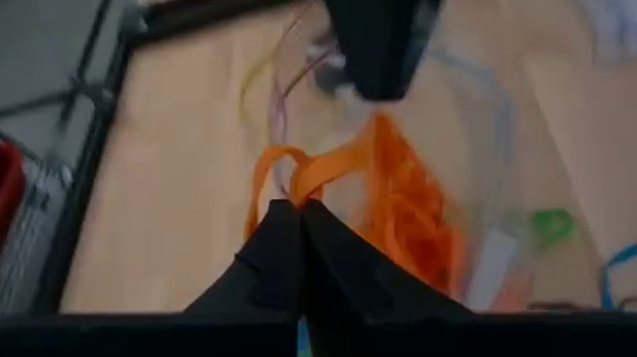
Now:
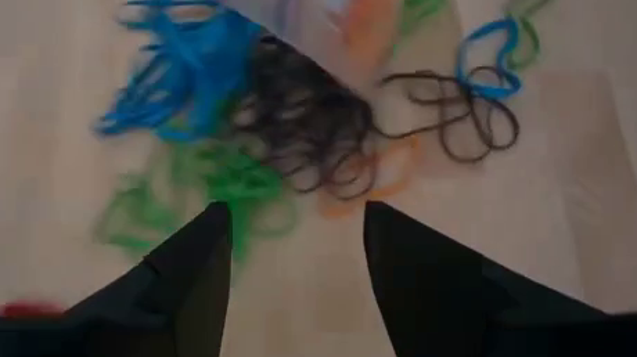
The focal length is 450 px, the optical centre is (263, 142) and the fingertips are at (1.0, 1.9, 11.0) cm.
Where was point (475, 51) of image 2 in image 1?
[620, 276]
